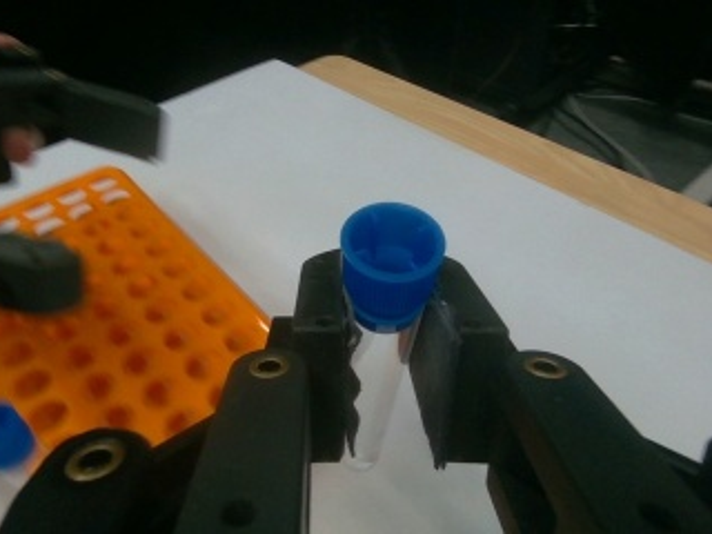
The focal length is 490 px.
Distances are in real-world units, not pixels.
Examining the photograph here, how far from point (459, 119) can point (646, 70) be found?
153.3cm

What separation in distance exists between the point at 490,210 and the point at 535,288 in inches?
3.26

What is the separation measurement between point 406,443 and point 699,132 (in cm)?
184.9

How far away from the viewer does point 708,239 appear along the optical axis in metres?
0.390

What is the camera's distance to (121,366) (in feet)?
0.742

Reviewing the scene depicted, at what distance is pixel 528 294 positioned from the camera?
0.323 metres

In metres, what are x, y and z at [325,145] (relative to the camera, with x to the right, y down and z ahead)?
(-0.029, -0.114, 0.453)

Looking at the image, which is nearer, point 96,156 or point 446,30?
point 96,156

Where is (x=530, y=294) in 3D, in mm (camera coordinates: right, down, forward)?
(114, 18, 323)

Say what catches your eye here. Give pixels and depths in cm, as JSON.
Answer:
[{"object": "tube", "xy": [381, 332], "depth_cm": 7.5}]

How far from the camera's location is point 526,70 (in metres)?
1.498

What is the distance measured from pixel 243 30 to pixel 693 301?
3.763 ft

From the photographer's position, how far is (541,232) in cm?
36.6

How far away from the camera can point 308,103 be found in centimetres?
51.1

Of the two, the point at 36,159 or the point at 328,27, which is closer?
the point at 36,159

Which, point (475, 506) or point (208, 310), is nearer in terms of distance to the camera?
point (475, 506)

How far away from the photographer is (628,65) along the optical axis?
182.8 cm

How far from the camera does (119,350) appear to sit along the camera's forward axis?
23.3cm
